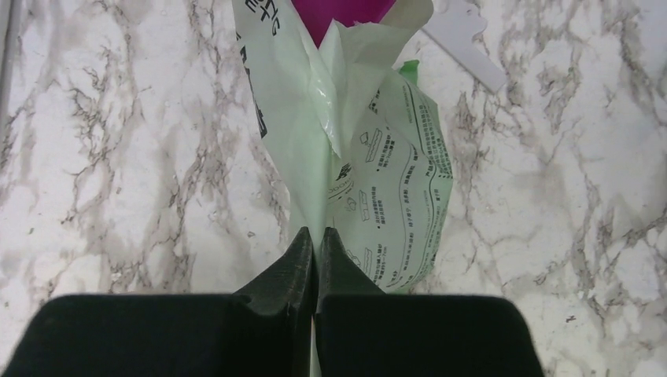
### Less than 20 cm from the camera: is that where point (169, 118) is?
No

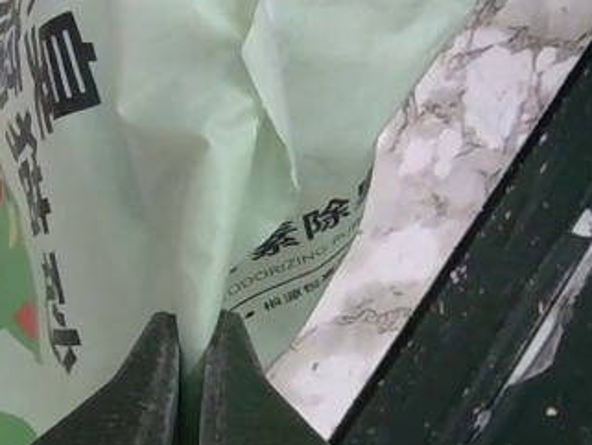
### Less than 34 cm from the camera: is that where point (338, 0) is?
Yes

